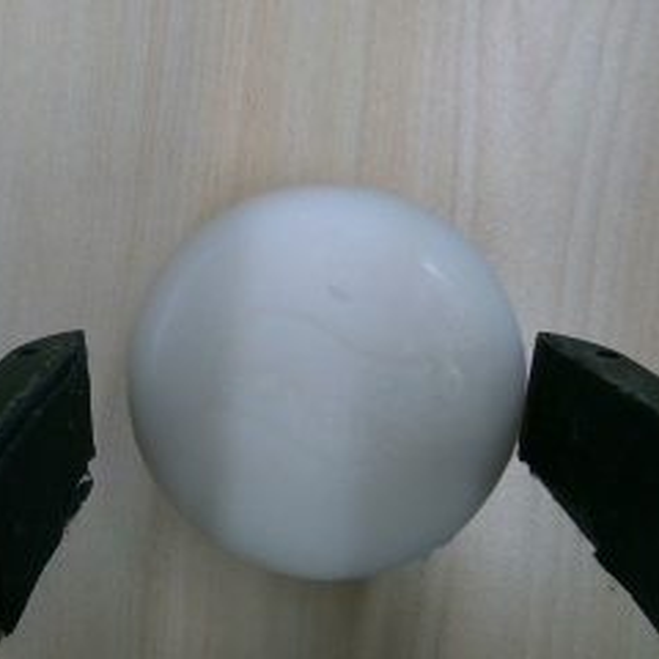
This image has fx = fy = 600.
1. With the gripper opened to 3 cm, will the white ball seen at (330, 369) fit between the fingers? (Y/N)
N
